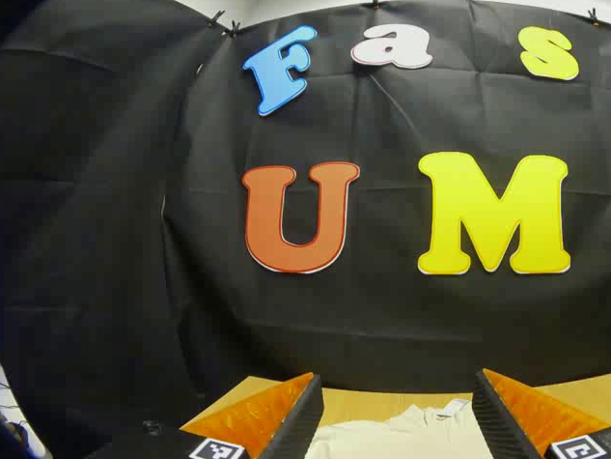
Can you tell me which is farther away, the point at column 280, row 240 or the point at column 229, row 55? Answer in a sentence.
Given the point at column 280, row 240 and the point at column 229, row 55, the farther one from the lens is the point at column 229, row 55.
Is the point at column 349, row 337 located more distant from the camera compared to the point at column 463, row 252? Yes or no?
yes
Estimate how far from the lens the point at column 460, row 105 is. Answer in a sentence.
The z-distance from the camera to the point at column 460, row 105 is 59.5 cm.
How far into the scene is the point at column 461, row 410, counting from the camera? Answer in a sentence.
The estimated depth of the point at column 461, row 410 from the camera is 47.9 cm.
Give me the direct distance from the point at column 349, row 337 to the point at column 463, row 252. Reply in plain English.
Straight-line distance, the point at column 349, row 337 to the point at column 463, row 252: 33.6 cm.
